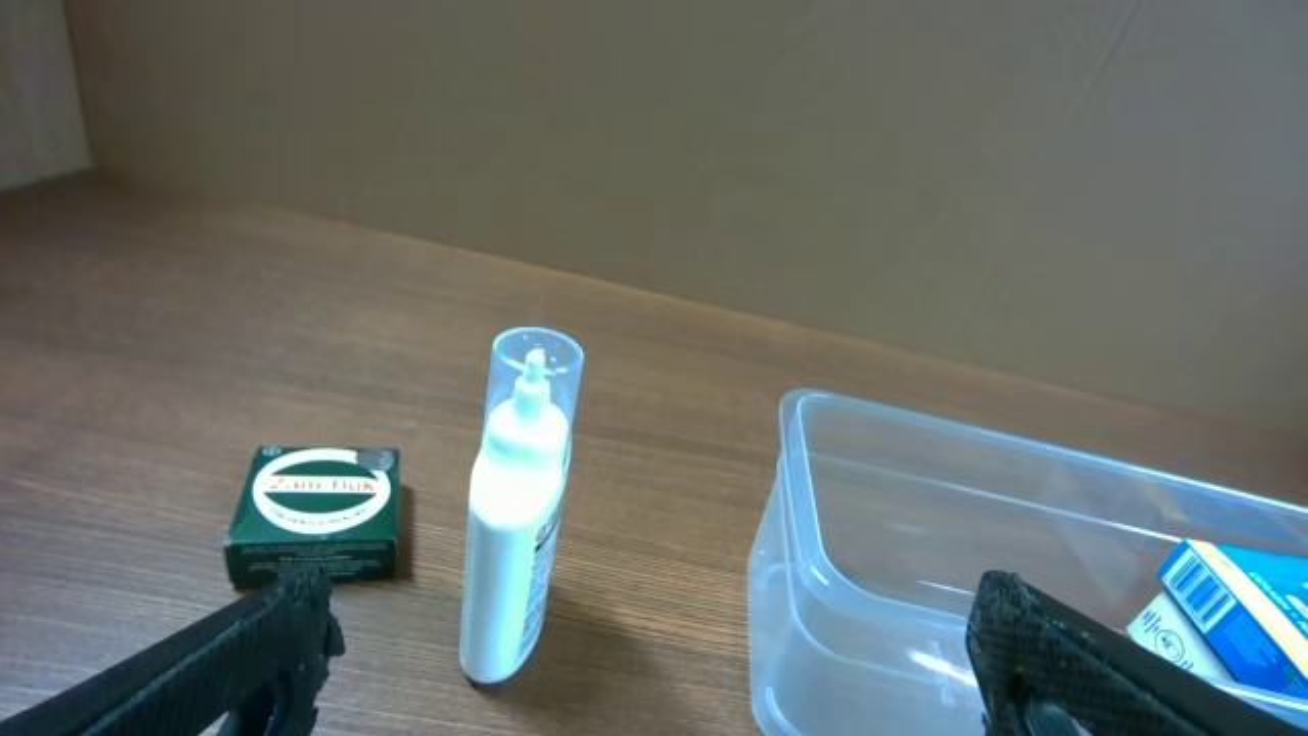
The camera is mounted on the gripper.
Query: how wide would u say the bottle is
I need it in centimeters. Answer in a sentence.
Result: It's about 2.9 cm across.
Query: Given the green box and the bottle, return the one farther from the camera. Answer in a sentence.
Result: I'd go with the green box.
